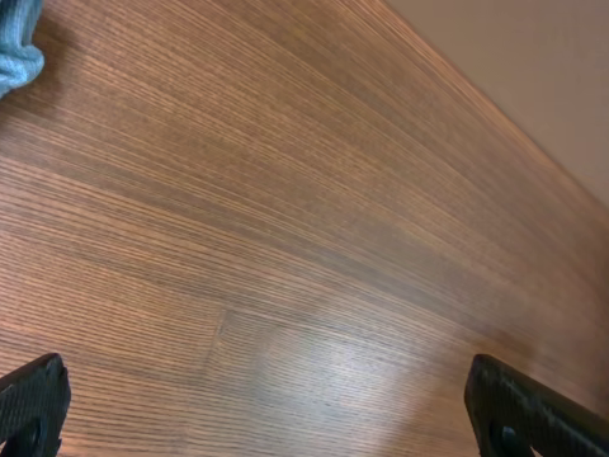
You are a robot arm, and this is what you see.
1. How far is point (x=255, y=47) located from point (x=31, y=131) in metres? No need to be exact. Just the number.
0.15
2. Could you check if point (x=496, y=273) is closer to the camera than 0.3 metres?
No
3. Which is the more faraway one, point (x=93, y=284) or point (x=336, y=417)?
point (x=336, y=417)
4. Check: point (x=146, y=272) nearer than 0.1 metres to camera?
No
